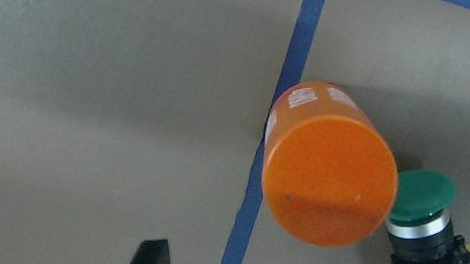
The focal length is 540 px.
- Printed on a clear overhead transparency and flipped over, which side of the orange cylinder seen at x=329, y=173 would the green button seen at x=427, y=192 show up on, right or left?
A) left B) right
- A
- A tight bounding box around the green button seen at x=427, y=192 must grow to also include the orange cylinder seen at x=329, y=173. Which side edge has to be pushed outward, the right or left one?
A) left B) right
- A
